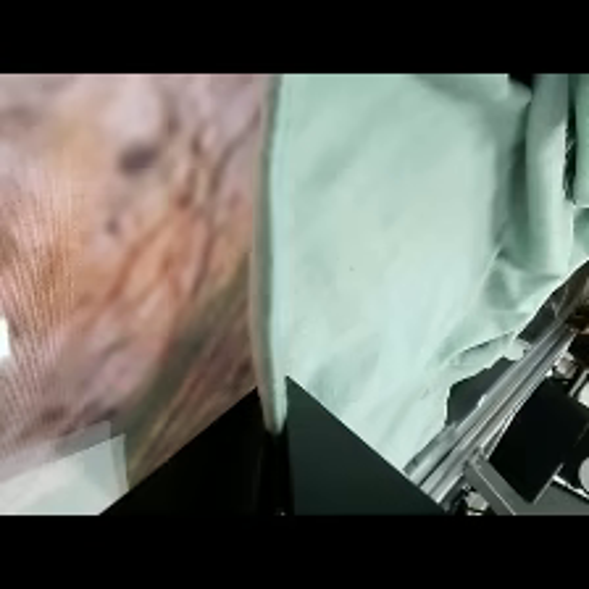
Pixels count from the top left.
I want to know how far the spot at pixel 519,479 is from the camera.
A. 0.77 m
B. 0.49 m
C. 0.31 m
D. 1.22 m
A

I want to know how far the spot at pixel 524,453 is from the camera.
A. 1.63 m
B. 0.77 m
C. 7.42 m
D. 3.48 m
B

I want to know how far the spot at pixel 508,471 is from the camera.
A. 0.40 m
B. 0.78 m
B

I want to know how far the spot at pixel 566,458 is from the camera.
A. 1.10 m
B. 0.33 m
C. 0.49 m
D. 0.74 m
D

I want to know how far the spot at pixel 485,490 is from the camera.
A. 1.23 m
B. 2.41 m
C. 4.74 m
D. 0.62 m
D

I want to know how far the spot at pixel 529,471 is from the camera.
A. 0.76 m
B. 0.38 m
A

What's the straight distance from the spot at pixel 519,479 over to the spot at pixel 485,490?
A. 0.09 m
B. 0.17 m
B

